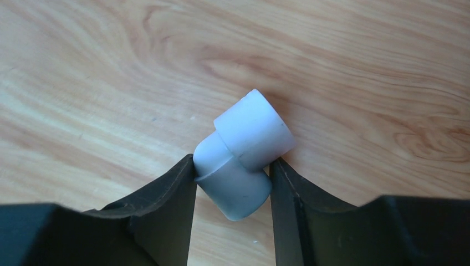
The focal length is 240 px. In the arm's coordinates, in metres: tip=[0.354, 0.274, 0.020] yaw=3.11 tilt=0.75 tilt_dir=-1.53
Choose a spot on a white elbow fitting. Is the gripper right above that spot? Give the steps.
White elbow fitting: at (250, 139)
Where the gripper would land: (223, 160)
Error right in the image: about 0.017 m
Error up in the image: about 0.018 m
Image right, in the arm's axes = (cos(yaw), sin(yaw)) = (cos(3.11), sin(3.11)) = (-1.000, 0.032)
Image up, in the arm's axes = (-sin(yaw), cos(yaw)) = (-0.032, -1.000)
Move = error right * image right + error up * image up = 0.017 * (-1.000, 0.032) + 0.018 * (-0.032, -1.000) = (-0.018, -0.017) m
New position = tip + move = (0.354, 0.274) + (-0.018, -0.017) = (0.336, 0.257) m
Length of the move = sqrt((-0.018)^2 + (-0.017)^2) = 0.025 m
Lined up (within 0.02 m)? 0.025 >= 0.02, so no
